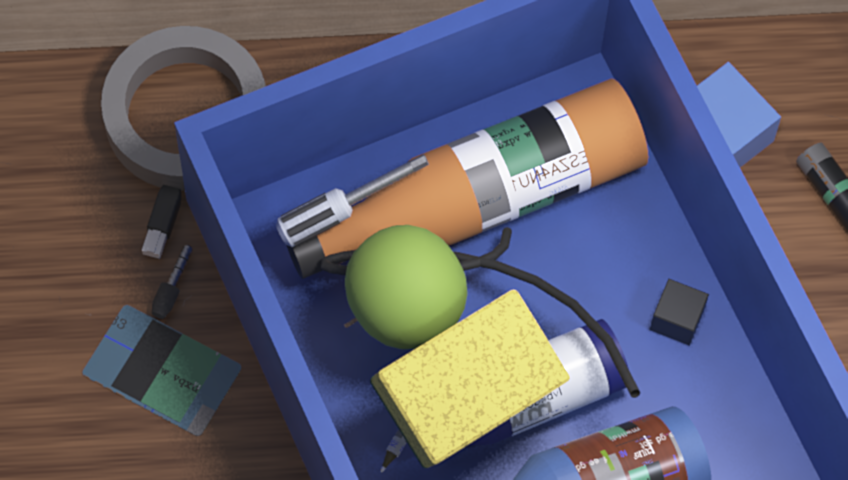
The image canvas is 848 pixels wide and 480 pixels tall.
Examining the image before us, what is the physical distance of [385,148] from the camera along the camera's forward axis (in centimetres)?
189.0

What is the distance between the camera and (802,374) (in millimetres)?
1757

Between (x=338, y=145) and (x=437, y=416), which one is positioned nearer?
(x=437, y=416)

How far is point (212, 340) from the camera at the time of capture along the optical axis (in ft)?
6.043

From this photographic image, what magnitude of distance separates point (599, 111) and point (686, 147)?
6.4 centimetres

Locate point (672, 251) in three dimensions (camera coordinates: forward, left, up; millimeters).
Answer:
(1866, -158, -7)

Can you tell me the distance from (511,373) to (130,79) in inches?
13.54

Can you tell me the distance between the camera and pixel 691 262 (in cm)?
186.3

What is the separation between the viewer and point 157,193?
1.879 m

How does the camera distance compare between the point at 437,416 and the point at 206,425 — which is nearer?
the point at 437,416

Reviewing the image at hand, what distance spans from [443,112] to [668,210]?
159 millimetres

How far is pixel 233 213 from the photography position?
5.724 feet

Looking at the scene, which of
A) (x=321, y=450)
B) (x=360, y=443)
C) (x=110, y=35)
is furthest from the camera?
(x=110, y=35)

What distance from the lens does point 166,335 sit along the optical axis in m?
1.842

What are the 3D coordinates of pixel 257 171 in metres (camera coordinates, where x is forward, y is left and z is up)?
(1.853, 0.105, 0.043)

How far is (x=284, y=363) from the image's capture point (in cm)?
171.0

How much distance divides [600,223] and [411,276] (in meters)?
0.190
